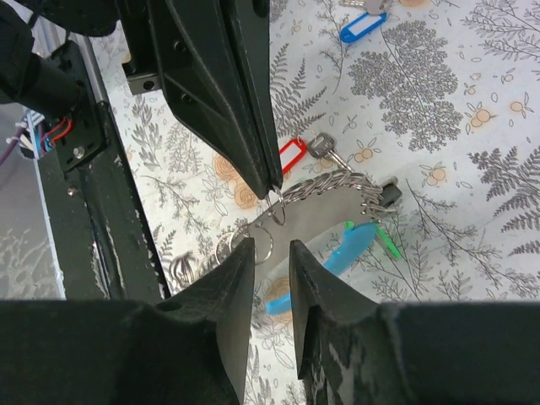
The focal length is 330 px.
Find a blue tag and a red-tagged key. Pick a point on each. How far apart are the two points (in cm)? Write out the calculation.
Blue tag: at (366, 23), depth: about 31.6 cm
Red-tagged key: at (295, 148), depth: about 31.4 cm
Offset across the image: about 14.0 cm
Depth offset = 31.6 - 31.4 = 0.2 cm
Straight-line distance = sqrt(offset across the image^2 + depth offset^2) = sqrt(14.0^2 + 0.2^2) = 14.0 cm
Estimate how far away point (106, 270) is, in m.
0.359
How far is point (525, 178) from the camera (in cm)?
24.7
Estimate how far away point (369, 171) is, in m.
0.288
